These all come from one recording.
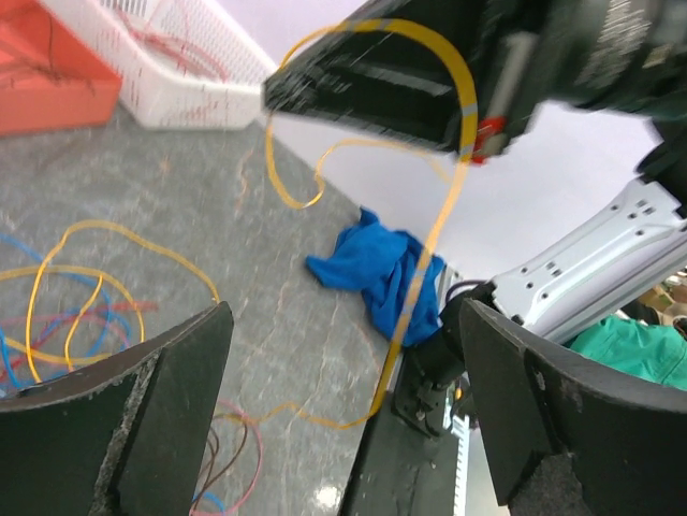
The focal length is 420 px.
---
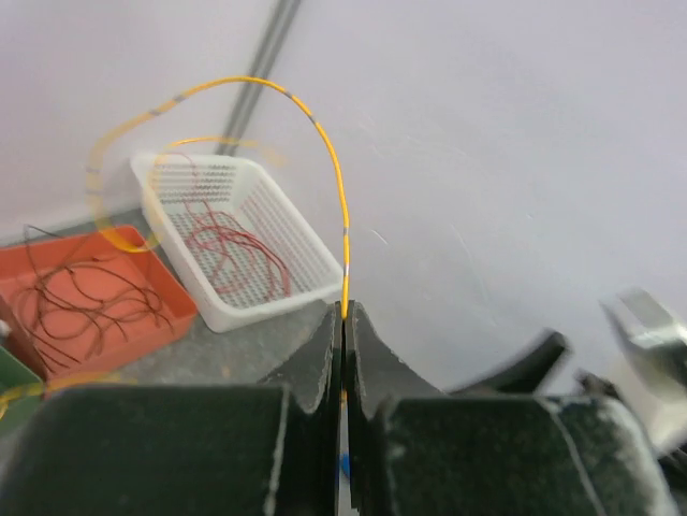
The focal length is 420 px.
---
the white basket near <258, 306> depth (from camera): 590 mm
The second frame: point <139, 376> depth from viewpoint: 543 mm
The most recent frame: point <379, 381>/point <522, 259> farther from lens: point <522, 259>
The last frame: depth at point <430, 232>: 734 mm
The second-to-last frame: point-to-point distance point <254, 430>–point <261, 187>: 364 mm
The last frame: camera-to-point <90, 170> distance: 635 mm
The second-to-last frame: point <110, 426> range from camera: 75 mm
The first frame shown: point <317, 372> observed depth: 450 mm
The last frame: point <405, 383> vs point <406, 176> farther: point <406, 176>
